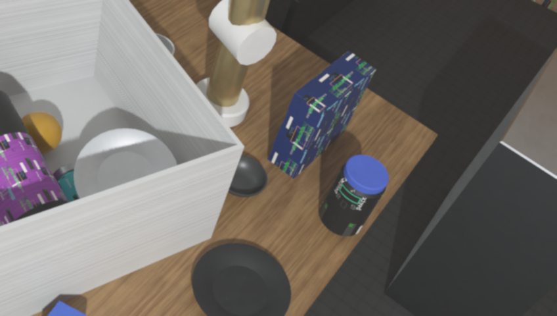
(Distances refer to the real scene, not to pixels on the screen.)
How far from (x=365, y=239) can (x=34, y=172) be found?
1.676 meters

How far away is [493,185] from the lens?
1829 millimetres

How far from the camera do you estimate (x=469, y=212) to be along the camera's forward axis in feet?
6.298

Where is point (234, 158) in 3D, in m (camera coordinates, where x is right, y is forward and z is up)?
(-0.060, 0.930, 0.000)

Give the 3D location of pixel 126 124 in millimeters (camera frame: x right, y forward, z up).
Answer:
(-265, 1181, 58)

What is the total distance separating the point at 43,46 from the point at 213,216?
0.406 metres

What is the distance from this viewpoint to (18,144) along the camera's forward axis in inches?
36.09

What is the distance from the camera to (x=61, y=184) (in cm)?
99.3

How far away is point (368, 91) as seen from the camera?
1442 mm

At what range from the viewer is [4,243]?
0.755 metres

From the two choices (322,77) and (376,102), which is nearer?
(322,77)

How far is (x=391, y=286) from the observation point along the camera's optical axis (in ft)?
7.392

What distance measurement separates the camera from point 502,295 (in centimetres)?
201.3

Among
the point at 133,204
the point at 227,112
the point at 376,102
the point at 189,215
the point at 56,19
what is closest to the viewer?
the point at 133,204

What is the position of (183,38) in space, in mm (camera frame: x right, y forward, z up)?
(-194, 1385, 244)

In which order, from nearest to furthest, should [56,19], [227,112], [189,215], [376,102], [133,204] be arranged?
[133,204]
[189,215]
[56,19]
[227,112]
[376,102]

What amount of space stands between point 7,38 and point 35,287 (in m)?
0.417

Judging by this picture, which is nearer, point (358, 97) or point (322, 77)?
point (322, 77)

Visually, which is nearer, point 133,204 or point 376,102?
point 133,204

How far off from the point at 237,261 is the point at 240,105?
323 millimetres

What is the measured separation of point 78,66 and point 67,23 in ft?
0.348

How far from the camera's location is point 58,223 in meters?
0.789

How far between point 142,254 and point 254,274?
0.590 feet
